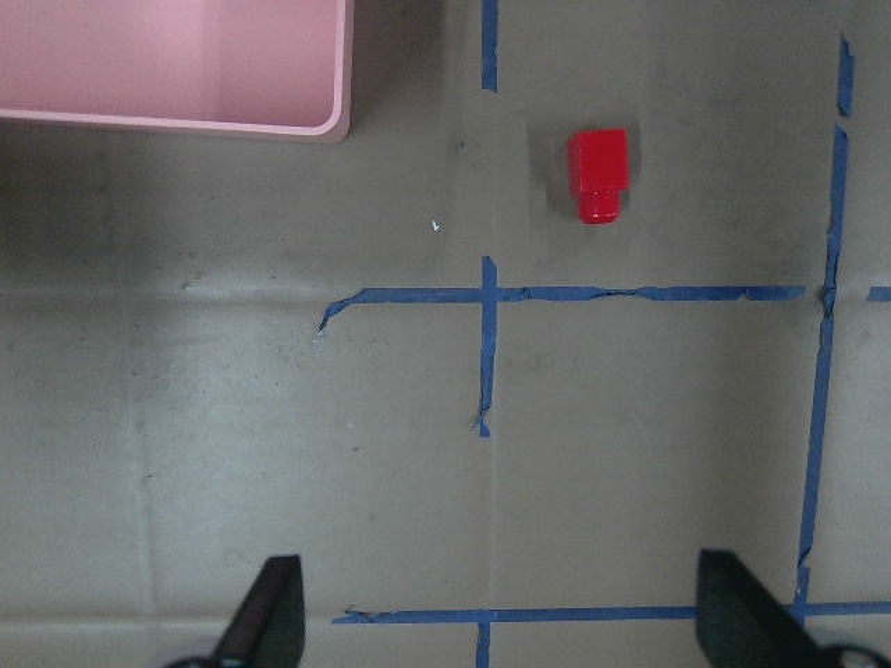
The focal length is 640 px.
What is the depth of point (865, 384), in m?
0.465
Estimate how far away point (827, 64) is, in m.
0.431
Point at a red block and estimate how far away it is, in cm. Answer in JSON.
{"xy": [599, 176], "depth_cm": 40.7}
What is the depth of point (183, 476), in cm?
46.1
